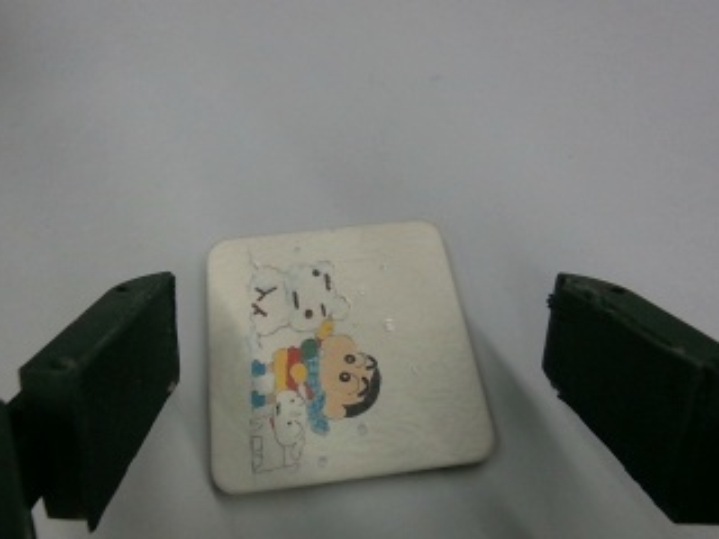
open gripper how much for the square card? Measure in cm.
5.8 cm
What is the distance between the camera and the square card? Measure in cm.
10.2 cm
